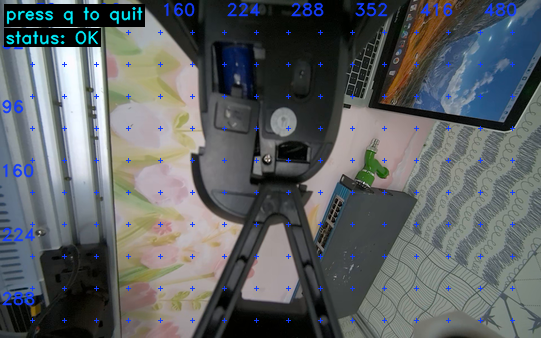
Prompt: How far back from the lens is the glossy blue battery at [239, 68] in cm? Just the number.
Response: 6.8

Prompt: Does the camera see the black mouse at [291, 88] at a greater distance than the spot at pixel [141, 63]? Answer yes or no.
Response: no

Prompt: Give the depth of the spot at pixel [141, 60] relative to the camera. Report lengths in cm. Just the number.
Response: 23.2

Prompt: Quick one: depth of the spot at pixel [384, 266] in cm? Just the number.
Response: 66.2

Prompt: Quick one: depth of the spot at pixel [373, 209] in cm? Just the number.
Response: 48.1

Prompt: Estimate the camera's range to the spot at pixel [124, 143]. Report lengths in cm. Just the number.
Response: 25.7

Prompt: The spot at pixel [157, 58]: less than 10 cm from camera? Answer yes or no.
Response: no

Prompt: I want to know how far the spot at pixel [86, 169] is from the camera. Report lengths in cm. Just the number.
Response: 25.1

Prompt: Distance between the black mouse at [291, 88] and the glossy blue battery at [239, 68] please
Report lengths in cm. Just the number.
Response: 2.0

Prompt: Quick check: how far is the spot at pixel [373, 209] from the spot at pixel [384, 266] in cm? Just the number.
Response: 31.2

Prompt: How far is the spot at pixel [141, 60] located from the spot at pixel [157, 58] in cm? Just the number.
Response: 1.8

